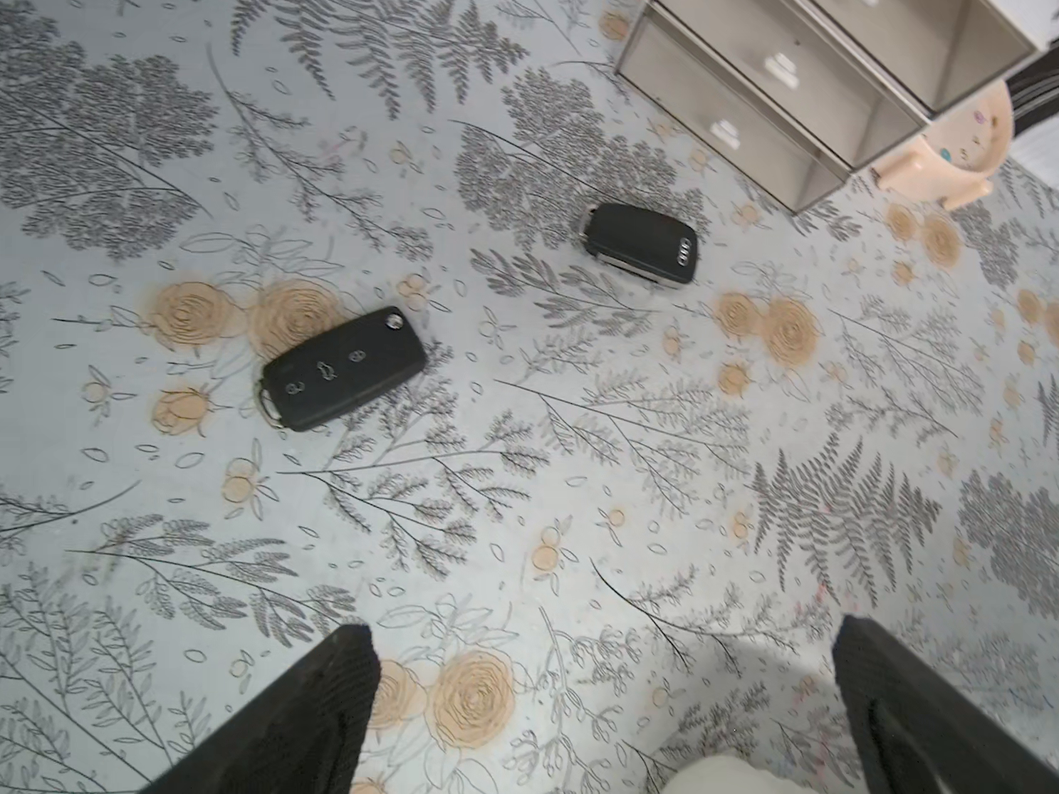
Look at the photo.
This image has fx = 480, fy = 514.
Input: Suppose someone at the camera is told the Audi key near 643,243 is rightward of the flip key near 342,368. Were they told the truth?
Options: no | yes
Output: yes
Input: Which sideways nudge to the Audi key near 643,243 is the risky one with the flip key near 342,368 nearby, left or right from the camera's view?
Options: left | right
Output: left
